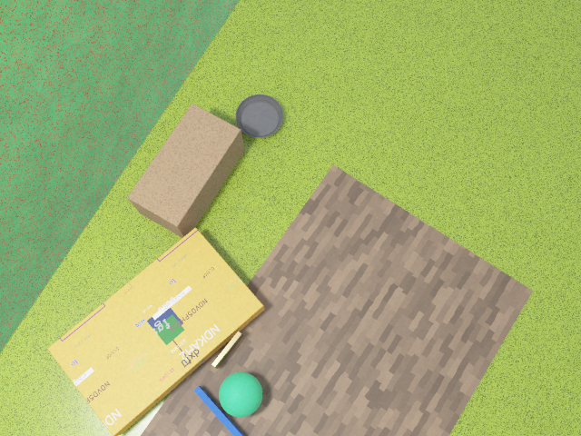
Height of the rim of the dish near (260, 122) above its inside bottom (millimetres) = 10
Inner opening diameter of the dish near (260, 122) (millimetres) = 68
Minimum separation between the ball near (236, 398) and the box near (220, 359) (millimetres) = 19
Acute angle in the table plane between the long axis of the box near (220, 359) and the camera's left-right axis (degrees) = 52
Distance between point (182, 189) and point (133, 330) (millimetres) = 191
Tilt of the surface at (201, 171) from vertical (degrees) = 90
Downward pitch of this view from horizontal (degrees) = 74
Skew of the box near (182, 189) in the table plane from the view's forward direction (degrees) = 31
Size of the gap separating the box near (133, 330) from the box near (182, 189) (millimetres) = 5
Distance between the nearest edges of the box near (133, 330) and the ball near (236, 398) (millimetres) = 37
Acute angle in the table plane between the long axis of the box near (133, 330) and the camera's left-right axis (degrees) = 41
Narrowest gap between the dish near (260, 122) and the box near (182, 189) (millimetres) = 17
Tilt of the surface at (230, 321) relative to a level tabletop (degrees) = 0
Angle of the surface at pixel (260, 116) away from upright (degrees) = 90
